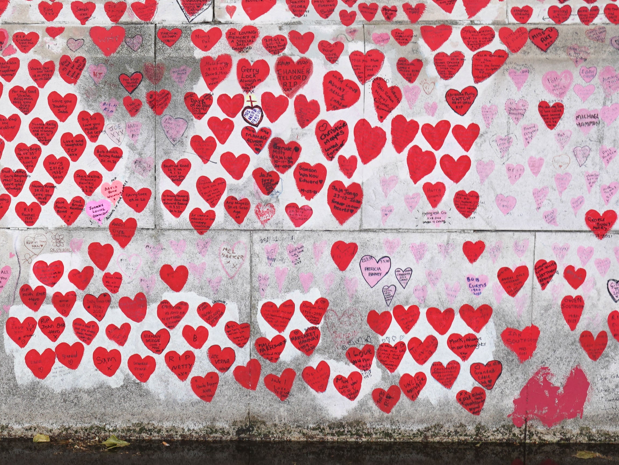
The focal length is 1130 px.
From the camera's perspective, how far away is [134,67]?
4.10m

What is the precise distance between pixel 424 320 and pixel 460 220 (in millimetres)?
399

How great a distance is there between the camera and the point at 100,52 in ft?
13.4

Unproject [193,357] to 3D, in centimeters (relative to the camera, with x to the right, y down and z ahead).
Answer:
(-44, 47, 427)

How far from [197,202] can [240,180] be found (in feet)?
0.60

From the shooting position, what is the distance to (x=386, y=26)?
4.18 metres

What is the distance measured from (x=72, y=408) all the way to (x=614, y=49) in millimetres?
2406

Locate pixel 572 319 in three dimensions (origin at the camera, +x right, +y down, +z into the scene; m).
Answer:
(0.97, 0.32, 4.38)

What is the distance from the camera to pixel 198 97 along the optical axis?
414 cm

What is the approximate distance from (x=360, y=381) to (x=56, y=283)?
3.96 feet

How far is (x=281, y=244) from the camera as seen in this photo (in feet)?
13.9

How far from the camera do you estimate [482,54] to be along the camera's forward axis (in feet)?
13.8

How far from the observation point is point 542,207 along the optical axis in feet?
14.2

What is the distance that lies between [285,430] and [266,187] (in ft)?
3.05

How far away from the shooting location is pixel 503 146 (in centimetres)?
428

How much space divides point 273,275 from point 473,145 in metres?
0.88

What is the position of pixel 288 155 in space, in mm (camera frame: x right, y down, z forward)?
(-83, -287, 4208)

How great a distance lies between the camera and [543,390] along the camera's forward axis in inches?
173
